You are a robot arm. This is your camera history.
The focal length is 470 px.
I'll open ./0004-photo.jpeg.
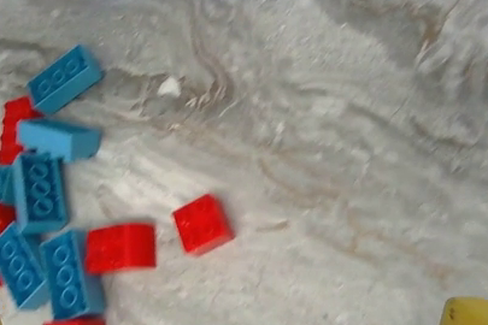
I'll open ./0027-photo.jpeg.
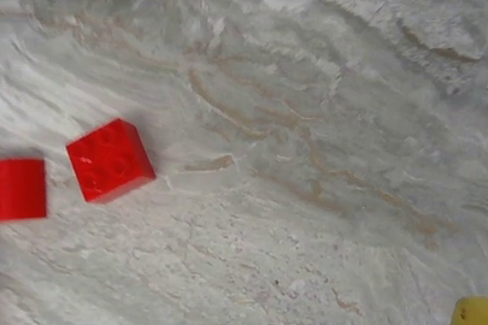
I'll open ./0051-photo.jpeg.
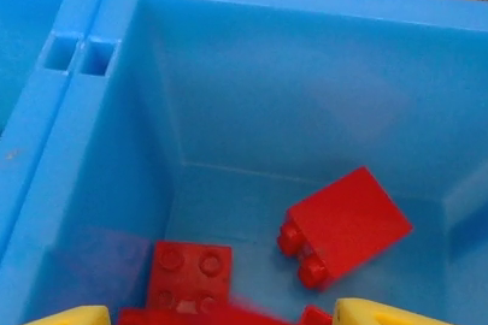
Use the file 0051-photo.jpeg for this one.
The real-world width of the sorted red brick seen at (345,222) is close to 32 millimetres.
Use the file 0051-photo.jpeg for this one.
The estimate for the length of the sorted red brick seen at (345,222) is 47 millimetres.
